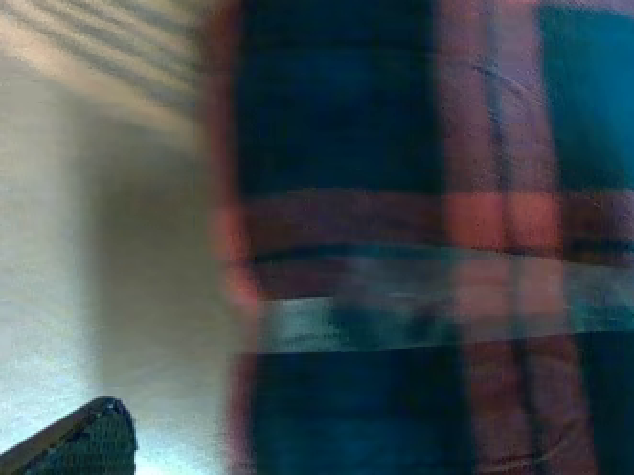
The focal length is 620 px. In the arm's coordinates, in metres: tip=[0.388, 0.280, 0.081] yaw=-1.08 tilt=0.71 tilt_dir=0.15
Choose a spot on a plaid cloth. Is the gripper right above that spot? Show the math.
Plaid cloth: pixel (485, 150)
Spot straight below the gripper: (329, 404)
Gap right in the picture: about 0.036 m
Gap up in the picture: about 0.059 m
Picture right, in the arm's axes = (cos(yaw), sin(yaw)) = (cos(-1.08), sin(-1.08)) = (0.471, -0.882)
Picture up, in the arm's axes = (-sin(yaw), cos(yaw)) = (0.882, 0.471)
Move = gap right * picture right + gap up * picture up = 0.036 * (0.471, -0.882) + 0.059 * (0.882, 0.471) = (0.069, -0.004) m
Goal = tip + move = (0.388, 0.280) + (0.069, -0.004) = (0.457, 0.276) m
Length of the move = sqrt(0.069^2 + (-0.004)^2) = 0.069 m
Lined up (within 0.02 m)? 0.069 >= 0.02, so no
